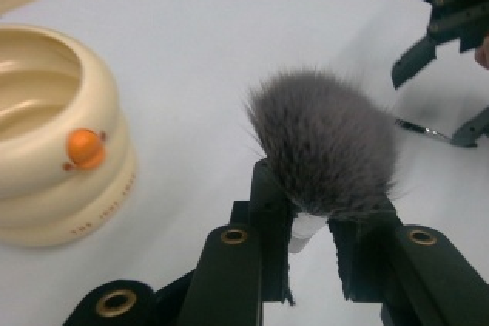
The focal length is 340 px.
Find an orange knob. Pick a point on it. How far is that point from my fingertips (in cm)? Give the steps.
Where the fingertips would meet: at (306, 184), depth: about 11.4 cm
Orange knob: at (85, 149), depth: about 16.1 cm
Forward = object depth - fingertip depth = 16.1 - 11.4 = 4.7 cm
Right of the fingertips: about -10.2 cm
Down from the fingertips: about -1.4 cm
Distance = sqrt(forward^2 + right^2 + down^2) = sqrt(4.7^2 + (-10.2)^2 + (-1.4)^2) = 11.3 cm
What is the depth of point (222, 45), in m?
0.350
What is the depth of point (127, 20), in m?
0.343
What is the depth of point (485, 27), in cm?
23.8
